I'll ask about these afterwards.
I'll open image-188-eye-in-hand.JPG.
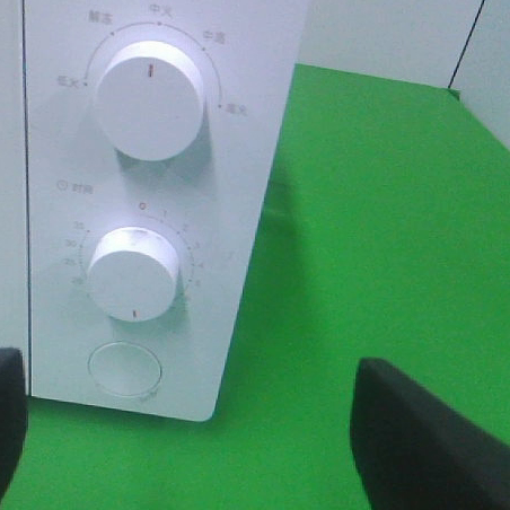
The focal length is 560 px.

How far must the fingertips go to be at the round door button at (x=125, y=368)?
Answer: approximately 5.8 in
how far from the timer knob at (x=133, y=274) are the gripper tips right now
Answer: approximately 4.1 in
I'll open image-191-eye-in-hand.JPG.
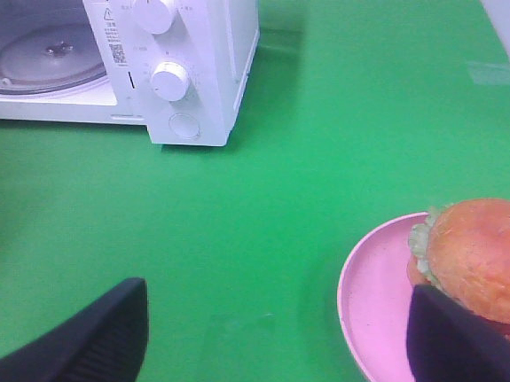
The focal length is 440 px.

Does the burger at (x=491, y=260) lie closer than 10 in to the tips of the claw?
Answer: yes
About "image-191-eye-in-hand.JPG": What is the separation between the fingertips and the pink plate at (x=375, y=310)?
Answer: approximately 11.1 in
